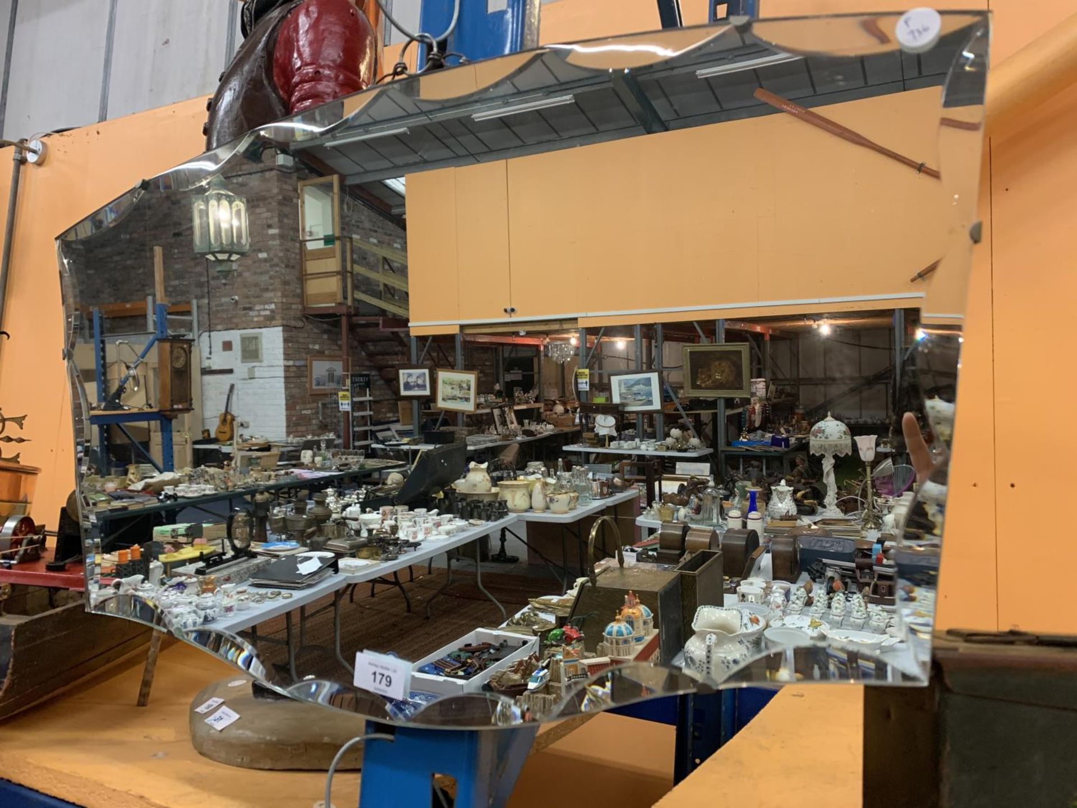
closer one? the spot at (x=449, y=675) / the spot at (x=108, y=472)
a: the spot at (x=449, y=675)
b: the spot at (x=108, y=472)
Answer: a
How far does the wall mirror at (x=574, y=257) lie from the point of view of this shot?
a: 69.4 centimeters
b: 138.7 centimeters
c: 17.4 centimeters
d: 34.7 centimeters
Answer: a
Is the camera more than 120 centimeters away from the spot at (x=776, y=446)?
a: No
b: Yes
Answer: a
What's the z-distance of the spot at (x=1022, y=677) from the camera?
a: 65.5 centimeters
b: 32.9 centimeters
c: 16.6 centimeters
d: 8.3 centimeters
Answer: a
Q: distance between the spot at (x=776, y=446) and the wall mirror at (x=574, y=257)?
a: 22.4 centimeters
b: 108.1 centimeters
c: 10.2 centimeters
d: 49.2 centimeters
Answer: a
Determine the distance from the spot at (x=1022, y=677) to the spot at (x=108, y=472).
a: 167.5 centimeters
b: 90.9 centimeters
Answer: b
